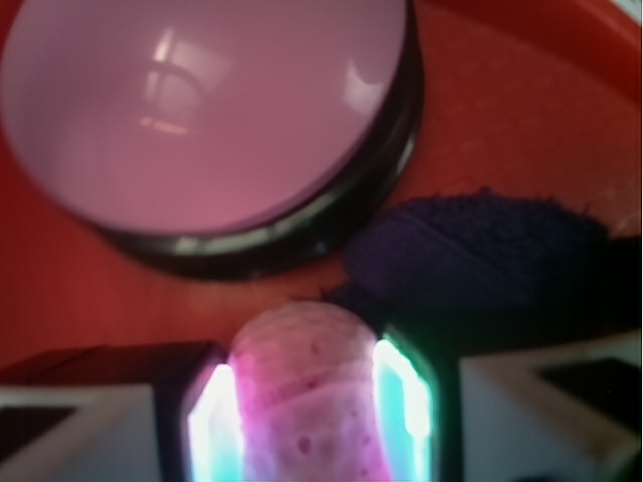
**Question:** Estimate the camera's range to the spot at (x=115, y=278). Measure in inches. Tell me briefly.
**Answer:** The z-distance from the camera to the spot at (x=115, y=278) is 3.3 in.

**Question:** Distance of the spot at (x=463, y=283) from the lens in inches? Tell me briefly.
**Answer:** The distance from the camera to the spot at (x=463, y=283) is 2.5 in.

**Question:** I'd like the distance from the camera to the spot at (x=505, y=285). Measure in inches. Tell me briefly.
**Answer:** The distance between the lens and the spot at (x=505, y=285) is 2.4 in.

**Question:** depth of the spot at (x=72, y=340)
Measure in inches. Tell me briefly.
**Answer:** Measured from the camera, the spot at (x=72, y=340) is 3.3 in away.

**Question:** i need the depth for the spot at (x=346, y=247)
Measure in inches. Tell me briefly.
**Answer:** Looking through the camera, the spot at (x=346, y=247) is about 2.7 in away.

